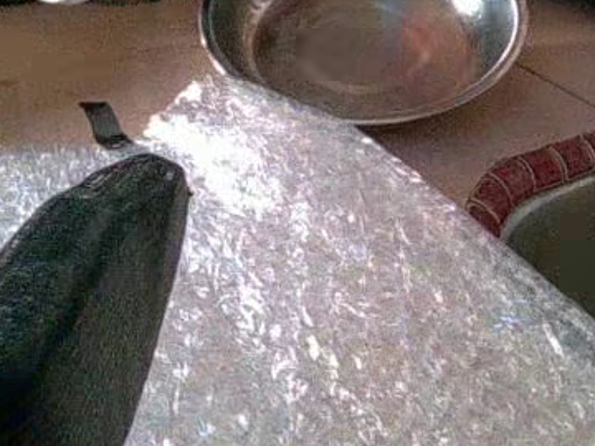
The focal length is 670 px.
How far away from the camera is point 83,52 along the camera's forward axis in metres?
0.395

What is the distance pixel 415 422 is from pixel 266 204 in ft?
0.329

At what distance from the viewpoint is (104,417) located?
75 millimetres

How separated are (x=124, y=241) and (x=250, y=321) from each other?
0.401ft

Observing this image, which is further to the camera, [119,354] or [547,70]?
[547,70]

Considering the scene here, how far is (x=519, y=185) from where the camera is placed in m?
0.282

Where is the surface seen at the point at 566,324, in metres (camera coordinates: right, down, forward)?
(0.076, 0.029, 0.186)

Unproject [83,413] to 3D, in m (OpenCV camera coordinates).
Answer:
(-0.021, 0.019, 0.070)

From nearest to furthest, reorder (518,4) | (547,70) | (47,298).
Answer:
(47,298), (518,4), (547,70)

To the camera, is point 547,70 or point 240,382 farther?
point 547,70

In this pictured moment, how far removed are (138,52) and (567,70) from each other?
0.822ft

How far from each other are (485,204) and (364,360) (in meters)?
0.112

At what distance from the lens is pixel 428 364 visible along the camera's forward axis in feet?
0.592

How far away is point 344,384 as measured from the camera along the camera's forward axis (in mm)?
177

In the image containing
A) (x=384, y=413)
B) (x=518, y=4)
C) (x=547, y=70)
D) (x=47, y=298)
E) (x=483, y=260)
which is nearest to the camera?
(x=47, y=298)

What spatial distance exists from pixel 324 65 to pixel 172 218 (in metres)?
0.273

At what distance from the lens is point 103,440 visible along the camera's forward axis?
7.5cm

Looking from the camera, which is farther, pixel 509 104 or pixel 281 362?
pixel 509 104

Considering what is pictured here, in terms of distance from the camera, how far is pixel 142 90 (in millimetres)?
353

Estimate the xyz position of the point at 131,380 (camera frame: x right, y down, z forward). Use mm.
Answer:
(-20, 18, 83)

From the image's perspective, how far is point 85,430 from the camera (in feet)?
0.232

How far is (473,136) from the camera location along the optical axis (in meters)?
0.304

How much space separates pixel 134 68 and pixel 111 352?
12.87 inches
